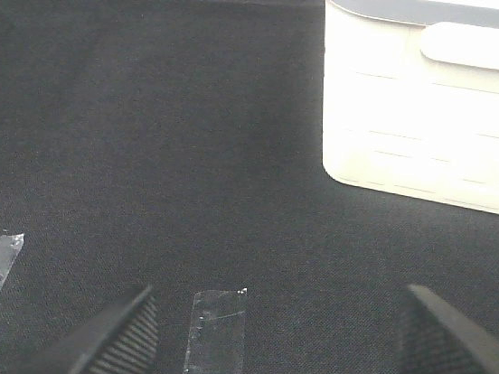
Check whether the white bin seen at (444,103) sits less than 10 centimetres away from the jaw tips.
[1] Yes [2] No
2

